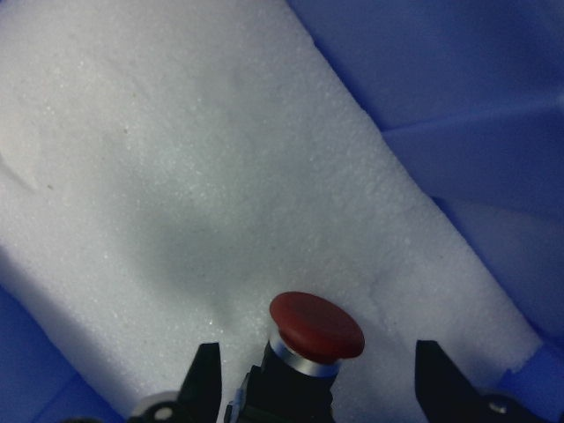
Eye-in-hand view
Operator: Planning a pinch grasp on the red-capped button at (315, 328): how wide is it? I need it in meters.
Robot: 0.037 meters
